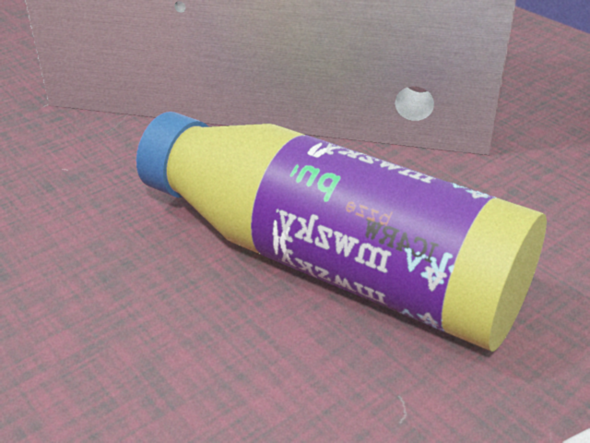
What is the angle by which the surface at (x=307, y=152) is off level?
4°.
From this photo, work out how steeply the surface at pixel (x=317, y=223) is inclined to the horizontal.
60°.
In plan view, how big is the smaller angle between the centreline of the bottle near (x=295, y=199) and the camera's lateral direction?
33°.
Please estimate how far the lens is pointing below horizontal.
38°.
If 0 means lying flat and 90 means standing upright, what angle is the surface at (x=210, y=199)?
79°.
